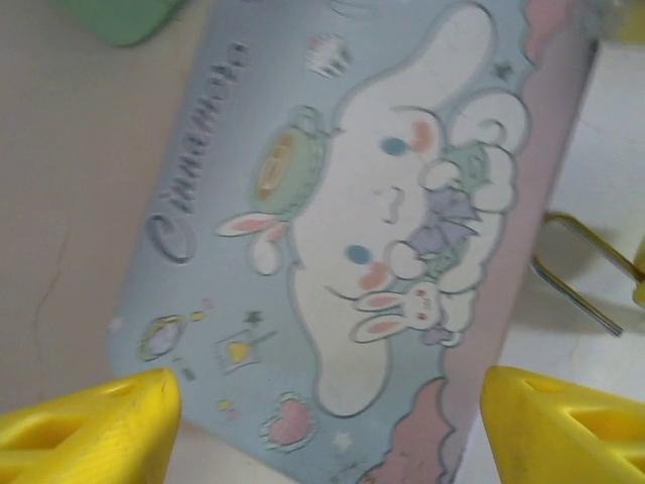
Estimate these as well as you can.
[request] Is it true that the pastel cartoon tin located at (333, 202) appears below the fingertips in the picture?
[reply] no
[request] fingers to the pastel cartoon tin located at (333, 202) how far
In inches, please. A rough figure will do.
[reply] 3
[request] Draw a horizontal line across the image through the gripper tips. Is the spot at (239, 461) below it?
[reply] yes
